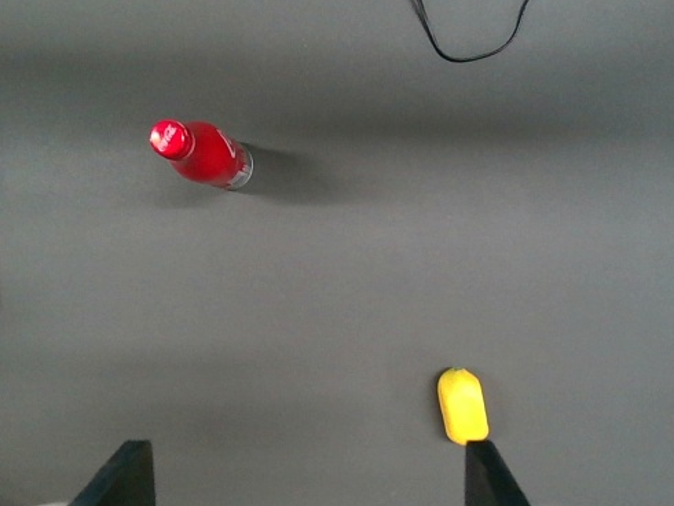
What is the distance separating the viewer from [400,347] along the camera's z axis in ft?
2.027

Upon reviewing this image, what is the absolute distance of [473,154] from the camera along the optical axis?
0.600 meters

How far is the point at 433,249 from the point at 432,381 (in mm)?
152

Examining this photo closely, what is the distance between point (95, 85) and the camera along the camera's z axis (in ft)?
1.970

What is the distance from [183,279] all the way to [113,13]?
0.295m

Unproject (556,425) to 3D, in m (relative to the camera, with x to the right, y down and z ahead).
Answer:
(0.252, 0.199, 0.625)

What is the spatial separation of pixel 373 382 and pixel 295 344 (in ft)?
0.328

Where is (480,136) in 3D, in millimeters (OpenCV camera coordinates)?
(157, -127, 599)

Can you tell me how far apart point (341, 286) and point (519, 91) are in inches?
11.28

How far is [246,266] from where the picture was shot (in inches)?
24.11

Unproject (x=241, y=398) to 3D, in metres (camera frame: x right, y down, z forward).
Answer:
(-0.110, 0.167, 0.625)

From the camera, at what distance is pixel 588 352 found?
2.025 ft

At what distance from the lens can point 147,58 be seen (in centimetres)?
59.7

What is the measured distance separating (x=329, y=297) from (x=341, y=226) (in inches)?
3.21

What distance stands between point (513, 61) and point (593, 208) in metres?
0.183

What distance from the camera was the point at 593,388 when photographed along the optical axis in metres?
0.621

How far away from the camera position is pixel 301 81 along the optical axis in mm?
596

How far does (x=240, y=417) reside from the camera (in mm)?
627
